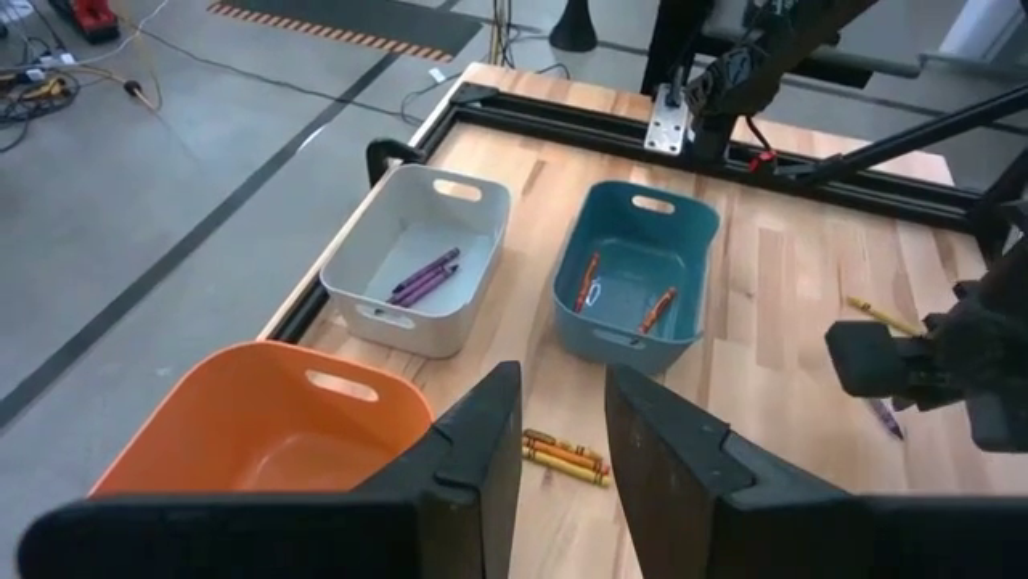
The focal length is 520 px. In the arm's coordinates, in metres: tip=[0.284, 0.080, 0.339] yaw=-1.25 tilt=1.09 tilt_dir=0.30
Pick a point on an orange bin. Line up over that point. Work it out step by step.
Orange bin: pixel (283, 418)
Where the gripper would land: below the picture
Offset right in the picture: about -0.197 m
Offset up in the picture: about 0.156 m
Picture right, in the arm's axes = (cos(yaw), sin(yaw)) = (cos(-1.25), sin(-1.25)) = (0.315, -0.949)
Picture up, in the arm's axes = (-sin(yaw), cos(yaw)) = (0.949, 0.315)
Move = offset right * picture right + offset up * picture up = -0.197 * (0.315, -0.949) + 0.156 * (0.949, 0.315) = (0.086, 0.236) m
Goal = tip + move = (0.284, 0.080) + (0.086, 0.236) = (0.370, 0.316) m
Length of the move = sqrt(0.086^2 + 0.236^2) = 0.251 m
Lined up before moving (within 0.02 m)? 0.251 >= 0.02, so no
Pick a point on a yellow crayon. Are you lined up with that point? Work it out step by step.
Yellow crayon: pixel (598, 480)
Where the gripper would land: below the picture
Offset right in the picture: about 0.069 m
Offset up in the picture: about 0.121 m
Picture right, in the arm's axes = (cos(yaw), sin(yaw)) = (cos(-1.25), sin(-1.25)) = (0.315, -0.949)
Picture up, in the arm's axes = (-sin(yaw), cos(yaw)) = (0.949, 0.315)
Move = offset right * picture right + offset up * picture up = 0.069 * (0.315, -0.949) + 0.121 * (0.949, 0.315) = (0.137, -0.027) m
Goal = tip + move = (0.284, 0.080) + (0.137, -0.027) = (0.421, 0.053) m
Length of the move = sqrt(0.137^2 + (-0.027)^2) = 0.140 m
Lined up (within 0.02 m)? 0.140 >= 0.02, so no
